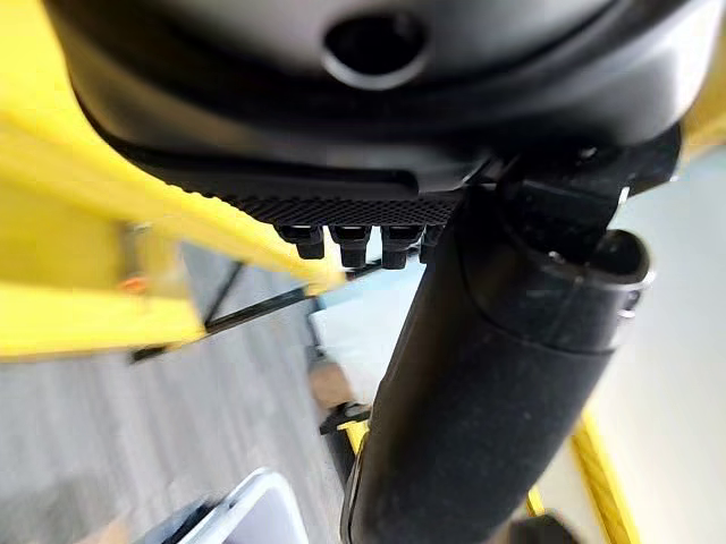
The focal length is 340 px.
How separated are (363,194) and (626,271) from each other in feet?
0.159

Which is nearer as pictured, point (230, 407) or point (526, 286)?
point (526, 286)

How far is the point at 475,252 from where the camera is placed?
6.2 cm

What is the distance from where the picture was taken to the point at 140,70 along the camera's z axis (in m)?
0.049

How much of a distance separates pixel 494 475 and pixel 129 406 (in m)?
0.935

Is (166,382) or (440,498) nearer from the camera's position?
(440,498)

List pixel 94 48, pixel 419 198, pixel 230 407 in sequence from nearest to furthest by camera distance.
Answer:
pixel 94 48, pixel 419 198, pixel 230 407

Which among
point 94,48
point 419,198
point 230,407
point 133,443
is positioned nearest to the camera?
point 94,48

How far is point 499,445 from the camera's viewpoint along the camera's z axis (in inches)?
2.74

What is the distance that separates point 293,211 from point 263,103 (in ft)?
0.107

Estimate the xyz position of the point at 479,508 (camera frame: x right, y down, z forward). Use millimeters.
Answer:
(22, 49, 76)

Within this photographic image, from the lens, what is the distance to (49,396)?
62.7cm

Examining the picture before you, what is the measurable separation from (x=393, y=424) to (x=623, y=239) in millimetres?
60

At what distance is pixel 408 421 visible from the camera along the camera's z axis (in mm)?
75

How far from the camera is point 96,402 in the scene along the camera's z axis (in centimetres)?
70.6

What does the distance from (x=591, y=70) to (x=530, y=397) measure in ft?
0.174

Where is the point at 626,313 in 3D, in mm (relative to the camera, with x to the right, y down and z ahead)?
(42, 5, 59)

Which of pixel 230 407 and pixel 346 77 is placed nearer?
pixel 346 77

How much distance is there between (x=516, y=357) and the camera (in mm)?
63

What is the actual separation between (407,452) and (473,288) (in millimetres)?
41

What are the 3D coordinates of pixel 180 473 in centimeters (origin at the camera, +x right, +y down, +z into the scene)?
(-47.8, 45.5, 83.8)

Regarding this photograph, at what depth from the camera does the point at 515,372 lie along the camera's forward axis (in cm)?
6.4

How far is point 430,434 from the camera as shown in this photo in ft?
0.239
